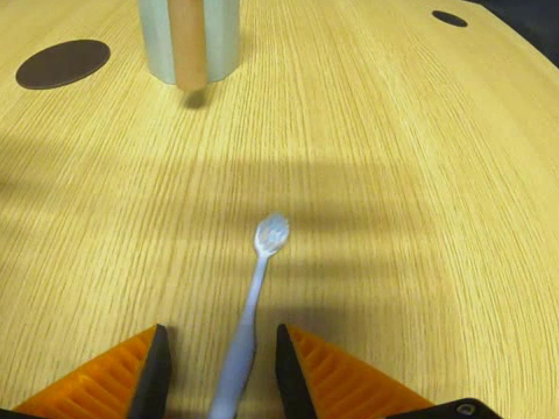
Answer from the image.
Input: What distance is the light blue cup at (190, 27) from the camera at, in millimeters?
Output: 177 mm
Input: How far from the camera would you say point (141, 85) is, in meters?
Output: 0.242 m
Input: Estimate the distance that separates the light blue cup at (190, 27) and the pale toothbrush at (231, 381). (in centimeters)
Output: 19.6 cm
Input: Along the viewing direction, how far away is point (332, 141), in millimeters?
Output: 223 mm
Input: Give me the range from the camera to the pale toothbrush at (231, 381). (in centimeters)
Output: 12.8 cm
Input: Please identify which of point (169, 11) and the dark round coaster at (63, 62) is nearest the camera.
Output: point (169, 11)
